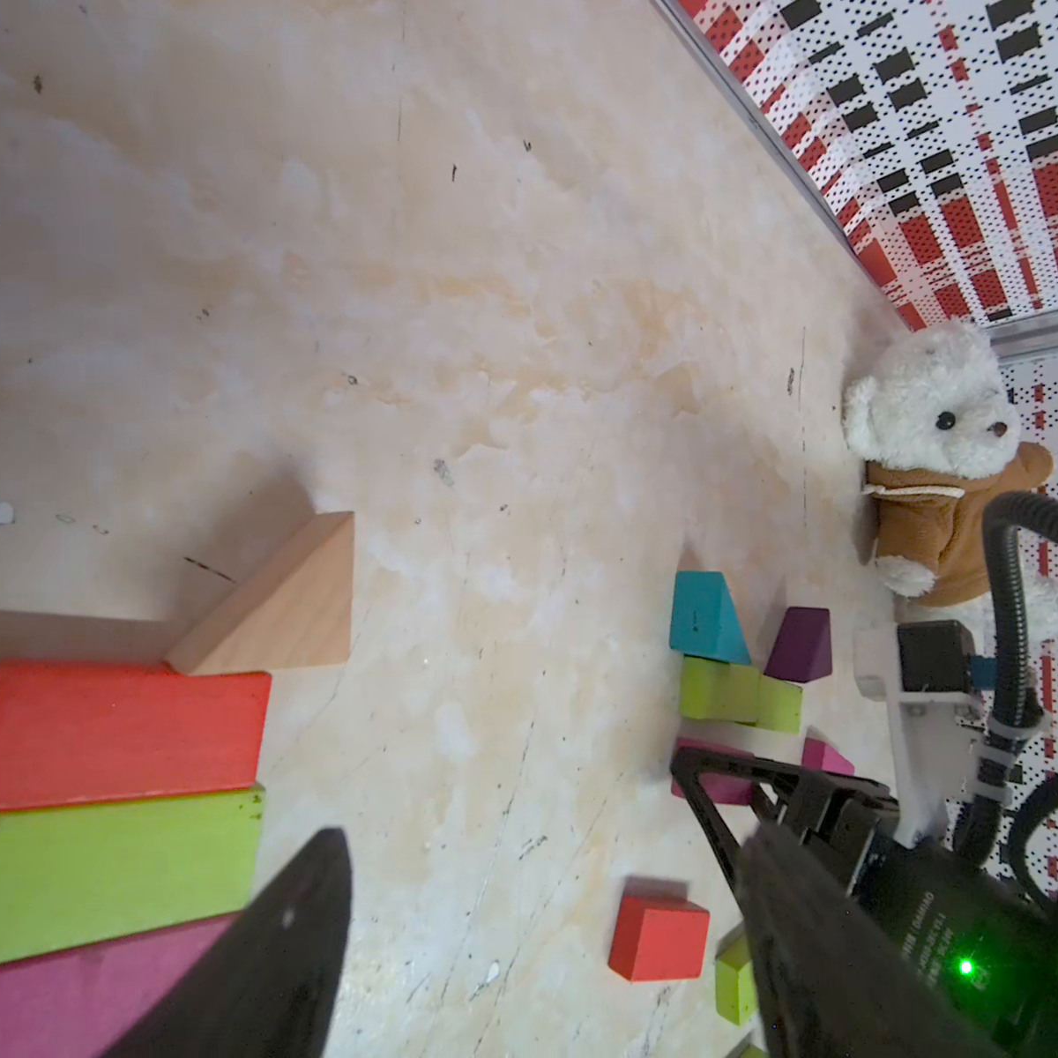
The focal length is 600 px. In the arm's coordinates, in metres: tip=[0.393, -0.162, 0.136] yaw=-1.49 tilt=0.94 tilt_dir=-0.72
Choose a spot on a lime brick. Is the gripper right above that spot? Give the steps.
Lime brick: pixel (102, 880)
Spot straight below the gripper: (267, 739)
Gap right in the picture ≈ -0.041 m
Gap up in the picture ≈ -0.023 m
Picture right, in the arm's axes = (cos(yaw), sin(yaw)) = (cos(-1.49), sin(-1.49)) = (0.081, -0.997)
Picture up, in the arm's axes = (-sin(yaw), cos(yaw)) = (0.997, 0.081)
Move = gap right · picture right + gap up · picture up = -0.041 · (0.081, -0.997) + (-0.023) · (0.997, 0.081) = (-0.026, 0.039) m
Target = tip + move = (0.393, -0.162) + (-0.026, 0.039) = (0.367, -0.123) m
Distance to move = √((-0.026)² + 0.039²) = 0.047 m
Lined up (within 0.02 m)? 0.047 ≥ 0.02, so no
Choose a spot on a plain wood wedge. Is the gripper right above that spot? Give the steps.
Plain wood wedge: pixel (286, 595)
Spot straight below the gripper: (267, 739)
Gap right in the picture ≈ -0.008 m (measured in the arm's xy plane; from this camera angle, the point appears right of the landing spot)
Gap up in the picture ≈ 0.040 m
Picture right, in the arm's axes = (cos(yaw), sin(yaw)) = (cos(-1.49), sin(-1.49)) = (0.081, -0.997)
Picture up, in the arm's axes = (-sin(yaw), cos(yaw)) = (0.997, 0.081)
Move = gap right · picture right + gap up · picture up = -0.008 · (0.081, -0.997) + 0.040 · (0.997, 0.081) = (0.039, 0.011) m
Target = tip + move = (0.393, -0.162) + (0.039, 0.011) = (0.432, -0.151) m
Distance to move = √(0.039² + 0.011²) = 0.041 m
Lined up (within 0.02 m)? 0.041 ≥ 0.02, so no
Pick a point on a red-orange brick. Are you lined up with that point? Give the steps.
Red-orange brick: pixel (116, 732)
Spot straight below the gripper: (267, 739)
Gap right in the picture ≈ -0.040 m
Gap up in the picture ≈ 0.009 m
Picture right, in the arm's axes = (cos(yaw), sin(yaw)) = (cos(-1.49), sin(-1.49)) = (0.081, -0.997)
Picture up, in the arm's axes = (-sin(yaw), cos(yaw)) = (0.997, 0.081)
Move = gap right · picture right + gap up · picture up = -0.040 · (0.081, -0.997) + 0.009 · (0.997, 0.081) = (0.006, 0.041) m
Target = tip + move = (0.393, -0.162) + (0.006, 0.041) = (0.399, -0.121) m
Distance to move = √(0.006² + 0.041²) = 0.041 m
Lined up (within 0.02 m)? 0.041 ≥ 0.02, so no
